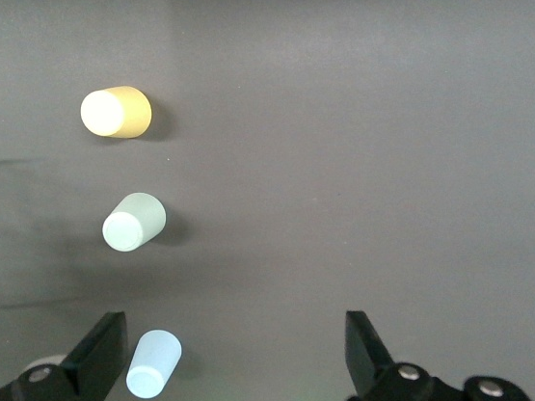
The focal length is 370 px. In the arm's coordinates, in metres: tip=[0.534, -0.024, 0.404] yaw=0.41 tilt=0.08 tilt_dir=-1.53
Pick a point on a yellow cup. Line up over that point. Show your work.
Yellow cup: at (114, 112)
Spot straight below the gripper: (250, 182)
Error right in the picture ≈ -0.169 m
Error up in the picture ≈ 0.104 m
Picture right, in the arm's axes = (cos(yaw), sin(yaw)) = (cos(0.41), sin(0.41)) = (0.917, 0.399)
Picture up, in the arm's axes = (-sin(yaw), cos(yaw)) = (-0.399, 0.917)
Move = error right · picture right + error up · picture up = -0.169 · (0.917, 0.399) + 0.104 · (-0.399, 0.917) = (-0.196, 0.028) m
Target = tip + move = (0.534, -0.024) + (-0.196, 0.028) = (0.338, 0.004) m
Distance to move = √((-0.196)² + 0.028²) = 0.198 m
Lined up before the move (within 0.02 m)? 0.198 ≥ 0.02, so no
